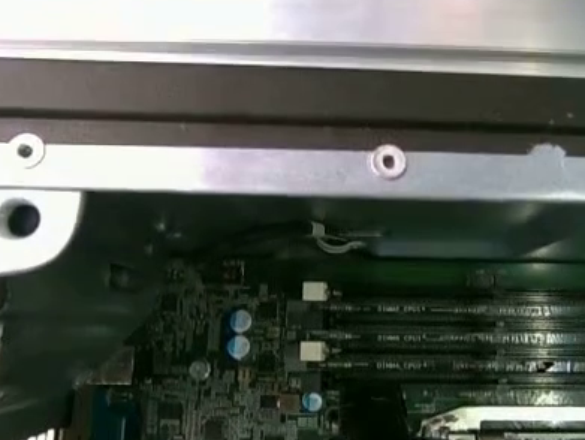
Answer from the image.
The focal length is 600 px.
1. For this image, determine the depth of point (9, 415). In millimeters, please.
151 mm
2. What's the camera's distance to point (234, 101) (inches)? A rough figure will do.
3 in
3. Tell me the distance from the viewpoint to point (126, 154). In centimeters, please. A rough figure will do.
8 cm
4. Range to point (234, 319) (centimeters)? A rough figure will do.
22 cm
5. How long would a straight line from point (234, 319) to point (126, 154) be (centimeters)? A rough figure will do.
14 cm
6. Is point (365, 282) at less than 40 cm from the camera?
yes
